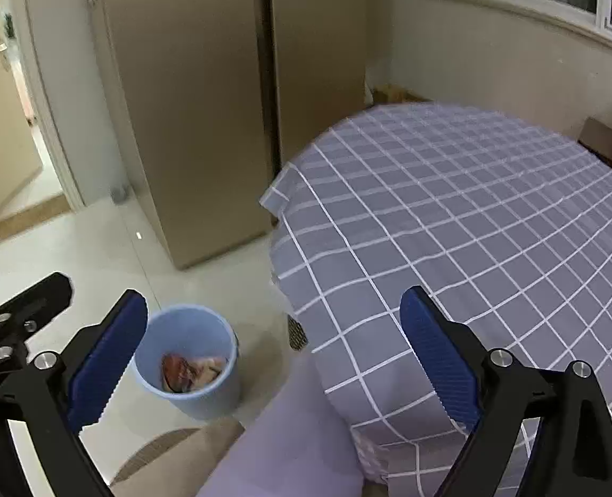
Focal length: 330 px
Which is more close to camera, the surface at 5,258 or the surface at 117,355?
The surface at 117,355.

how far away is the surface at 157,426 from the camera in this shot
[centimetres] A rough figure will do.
74 cm.

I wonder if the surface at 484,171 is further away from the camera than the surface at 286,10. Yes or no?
No.

